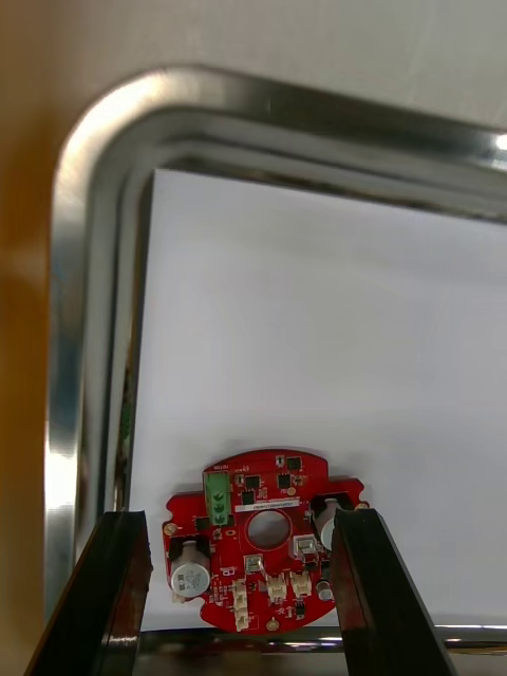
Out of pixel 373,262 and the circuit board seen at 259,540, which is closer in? pixel 373,262
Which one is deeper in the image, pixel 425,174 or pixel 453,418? pixel 453,418
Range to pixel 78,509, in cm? 14.6 centimetres
